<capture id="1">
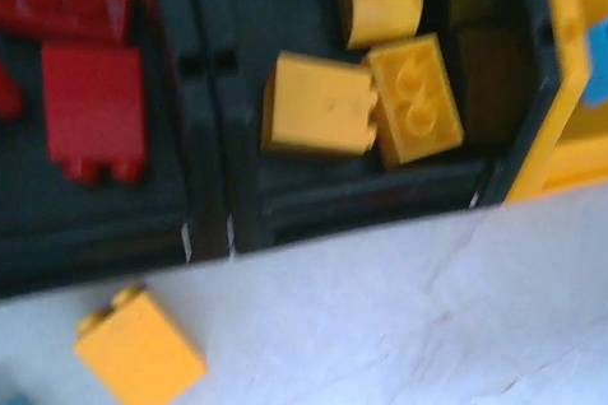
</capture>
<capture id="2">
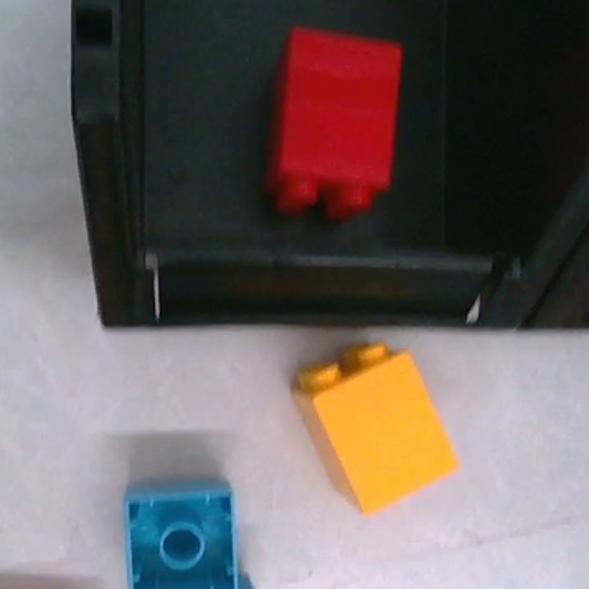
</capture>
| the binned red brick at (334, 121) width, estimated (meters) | 0.03 |
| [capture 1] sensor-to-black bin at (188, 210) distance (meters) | 0.17 |
